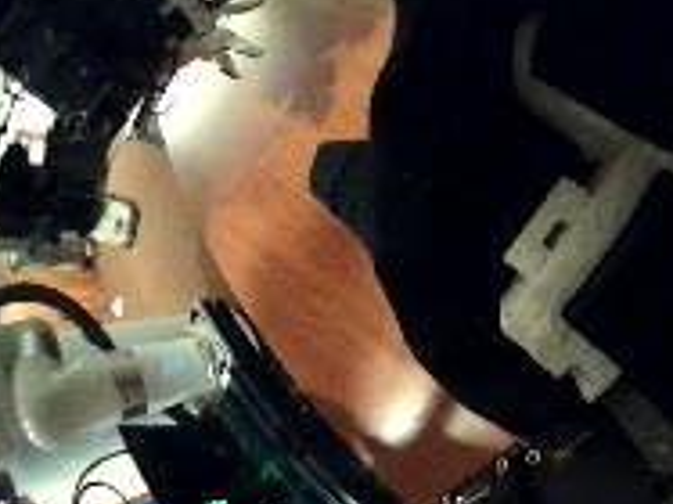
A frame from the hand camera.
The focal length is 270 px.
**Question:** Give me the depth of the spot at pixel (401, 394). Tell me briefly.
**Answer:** The range from the camera to the spot at pixel (401, 394) is 18.7cm.

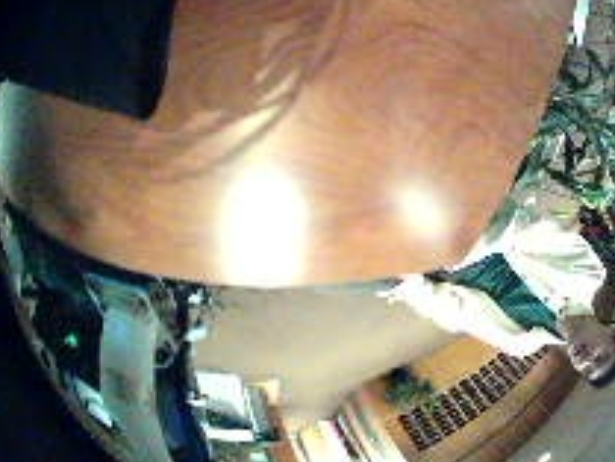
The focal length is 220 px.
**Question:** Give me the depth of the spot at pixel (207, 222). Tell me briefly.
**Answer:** The range from the camera to the spot at pixel (207, 222) is 18.2cm.

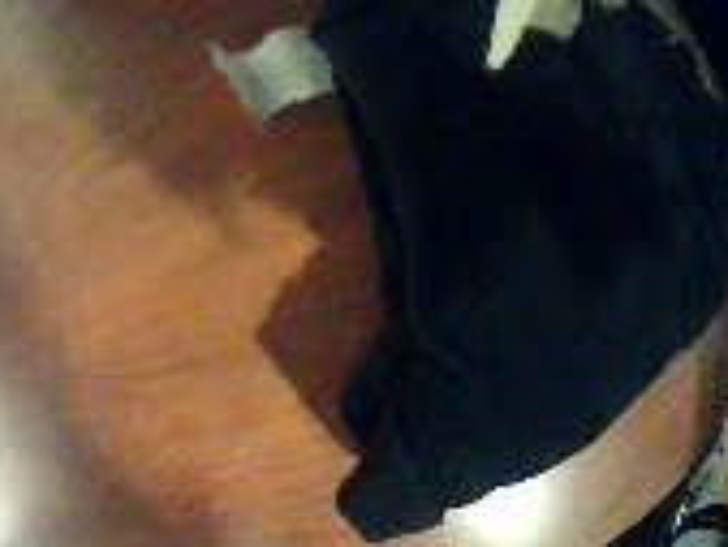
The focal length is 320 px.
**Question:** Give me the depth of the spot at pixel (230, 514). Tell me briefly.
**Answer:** The range from the camera to the spot at pixel (230, 514) is 13.5cm.

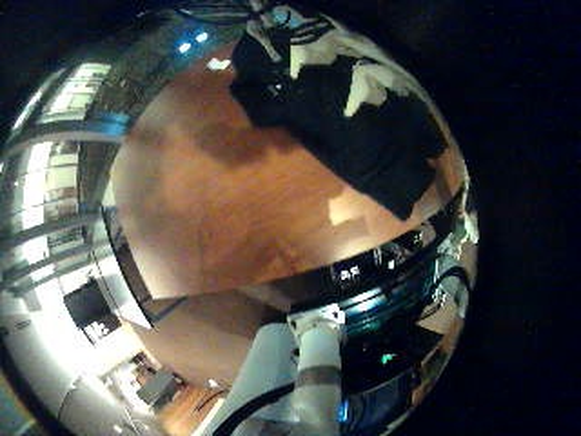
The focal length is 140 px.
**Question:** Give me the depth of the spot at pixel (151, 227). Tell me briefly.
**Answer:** The range from the camera to the spot at pixel (151, 227) is 35.5cm.

